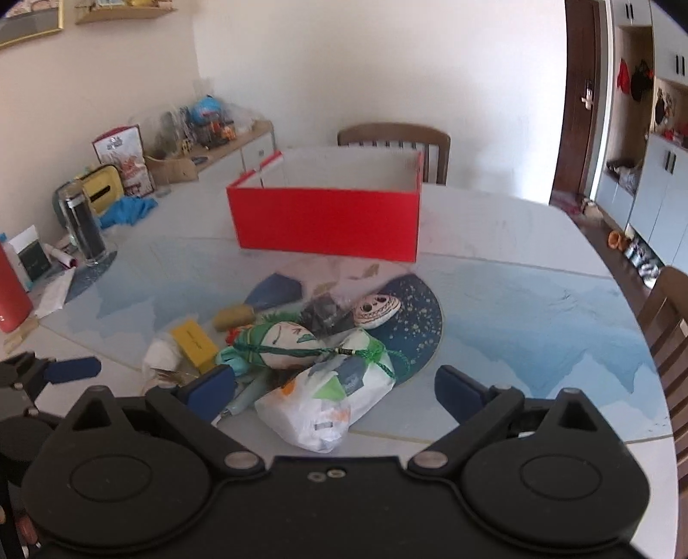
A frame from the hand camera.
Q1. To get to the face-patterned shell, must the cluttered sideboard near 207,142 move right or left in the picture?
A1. Right.

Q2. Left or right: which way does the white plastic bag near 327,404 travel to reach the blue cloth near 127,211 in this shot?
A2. Left.

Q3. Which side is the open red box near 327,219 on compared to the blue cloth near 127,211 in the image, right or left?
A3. Right.

